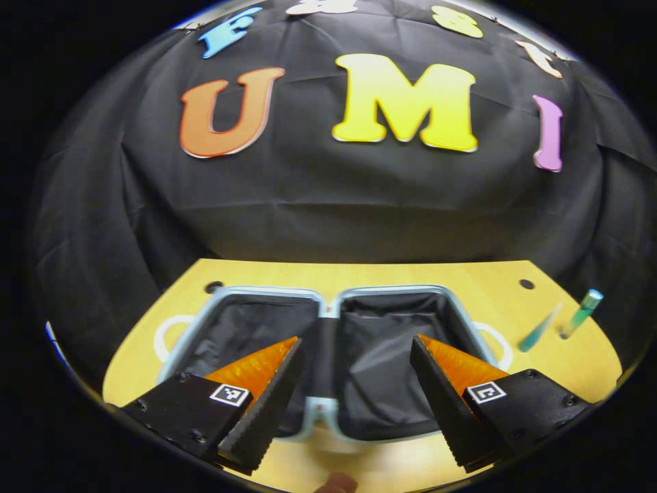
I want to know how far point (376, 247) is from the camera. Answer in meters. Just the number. 0.539
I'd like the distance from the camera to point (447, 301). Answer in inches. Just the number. 13.0
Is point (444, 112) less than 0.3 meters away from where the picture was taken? no
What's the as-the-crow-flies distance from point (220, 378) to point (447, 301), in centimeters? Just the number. 36.7
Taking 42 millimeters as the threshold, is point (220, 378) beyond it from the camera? yes
